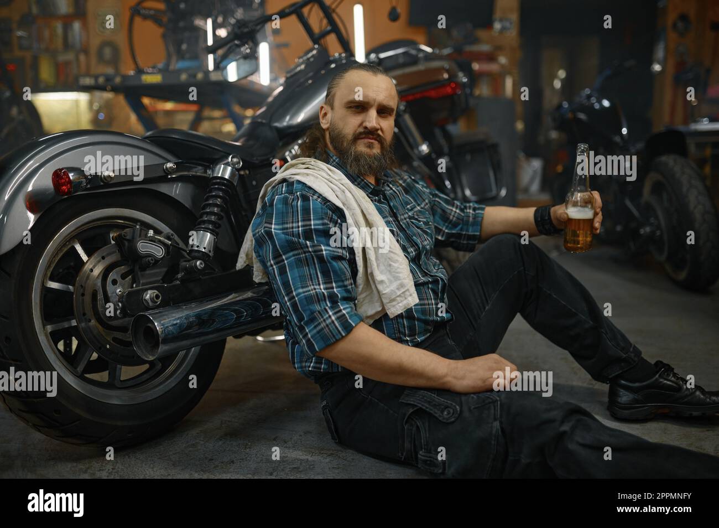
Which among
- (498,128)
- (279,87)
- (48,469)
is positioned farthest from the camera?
(498,128)

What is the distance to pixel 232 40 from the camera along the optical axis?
6.91 feet

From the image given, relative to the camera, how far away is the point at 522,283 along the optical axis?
1498 mm

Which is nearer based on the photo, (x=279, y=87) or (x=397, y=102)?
(x=397, y=102)

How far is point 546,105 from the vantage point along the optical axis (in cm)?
839

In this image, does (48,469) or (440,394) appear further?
(48,469)

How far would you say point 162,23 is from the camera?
339 centimetres

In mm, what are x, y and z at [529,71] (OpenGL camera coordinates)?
(2400, 2721, -8461)

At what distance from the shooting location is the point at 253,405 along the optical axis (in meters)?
1.73

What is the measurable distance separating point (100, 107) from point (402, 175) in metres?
4.14

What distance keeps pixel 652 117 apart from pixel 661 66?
0.70m

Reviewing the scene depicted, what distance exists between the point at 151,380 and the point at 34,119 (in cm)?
297

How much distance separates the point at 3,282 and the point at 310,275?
0.64 meters

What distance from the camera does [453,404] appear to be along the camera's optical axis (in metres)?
1.12

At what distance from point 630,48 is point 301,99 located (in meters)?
7.07

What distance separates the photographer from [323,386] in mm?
1335

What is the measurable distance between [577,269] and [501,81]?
3007mm

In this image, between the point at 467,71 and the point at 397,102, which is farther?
the point at 467,71

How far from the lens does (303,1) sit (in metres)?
2.06

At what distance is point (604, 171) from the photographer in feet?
11.6

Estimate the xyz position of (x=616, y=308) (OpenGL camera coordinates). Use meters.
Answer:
(1.15, -0.20, -2.67)

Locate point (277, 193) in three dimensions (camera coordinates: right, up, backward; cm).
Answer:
(-17, 15, -124)

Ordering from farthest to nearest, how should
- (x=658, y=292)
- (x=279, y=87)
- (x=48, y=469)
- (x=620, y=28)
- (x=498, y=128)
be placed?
1. (x=620, y=28)
2. (x=498, y=128)
3. (x=658, y=292)
4. (x=279, y=87)
5. (x=48, y=469)
